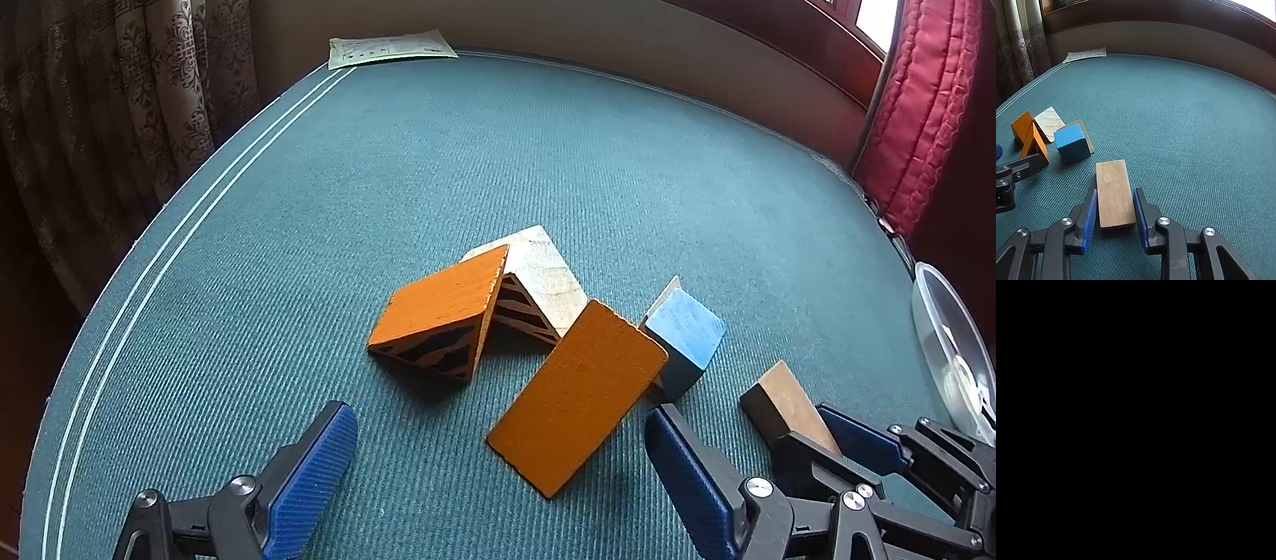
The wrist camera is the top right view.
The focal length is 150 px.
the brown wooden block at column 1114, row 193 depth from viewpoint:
4 inches
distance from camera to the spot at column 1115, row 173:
5 inches
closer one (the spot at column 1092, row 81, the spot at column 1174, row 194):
the spot at column 1174, row 194
